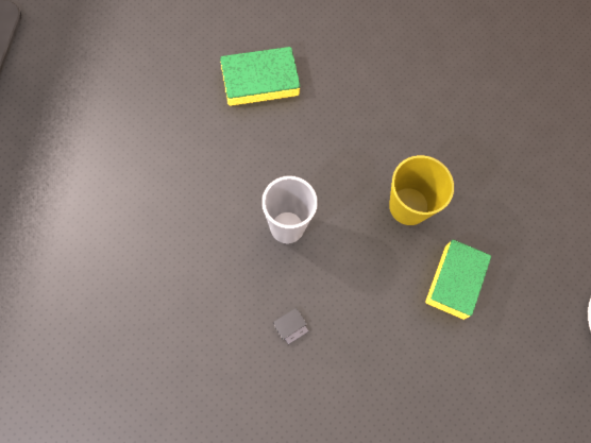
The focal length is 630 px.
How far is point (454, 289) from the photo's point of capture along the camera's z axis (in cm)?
85.4

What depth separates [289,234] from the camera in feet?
2.73

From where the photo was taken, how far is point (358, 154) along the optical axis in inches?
37.19

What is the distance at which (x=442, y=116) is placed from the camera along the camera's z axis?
0.97 meters

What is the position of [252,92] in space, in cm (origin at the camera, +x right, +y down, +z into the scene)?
(-6.3, -19.1, 93.6)

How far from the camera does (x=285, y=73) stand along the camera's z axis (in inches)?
37.32

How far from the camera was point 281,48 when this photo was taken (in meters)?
0.96

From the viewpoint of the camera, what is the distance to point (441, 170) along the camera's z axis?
0.85 m

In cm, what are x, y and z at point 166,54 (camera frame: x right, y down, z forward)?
(-19.9, -25.8, 98.1)

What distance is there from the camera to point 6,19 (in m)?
0.98
